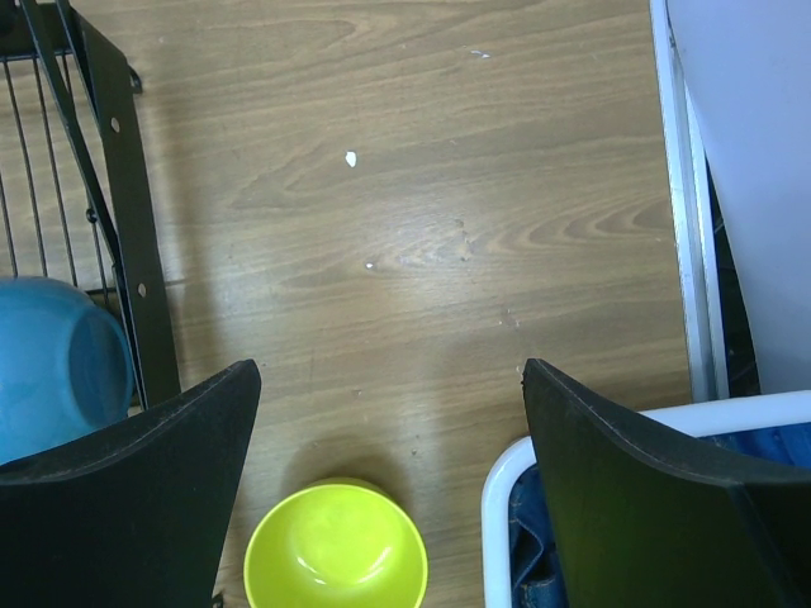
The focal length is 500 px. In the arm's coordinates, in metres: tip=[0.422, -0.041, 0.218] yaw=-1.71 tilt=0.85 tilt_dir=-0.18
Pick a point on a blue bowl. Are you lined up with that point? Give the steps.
Blue bowl: pixel (66, 367)
Where the gripper would land if lowered straight down: (386, 329)
Offset right in the picture ≈ -0.161 m
Offset up in the picture ≈ -0.011 m
Picture right, in the arm's axes = (cos(yaw), sin(yaw)) = (cos(-1.71), sin(-1.71)) = (-0.139, -0.990)
Picture up, in the arm's axes = (-sin(yaw), cos(yaw)) = (0.990, -0.139)
Move = offset right · picture right + offset up · picture up = -0.161 · (-0.139, -0.990) + (-0.011) · (0.990, -0.139) = (0.011, 0.161) m
New position = tip + move = (0.422, -0.041) + (0.011, 0.161) = (0.433, 0.120) m
Distance to move = √(0.011² + 0.161²) = 0.161 m
Lined up (within 0.02 m)? 0.161 ≥ 0.02, so no
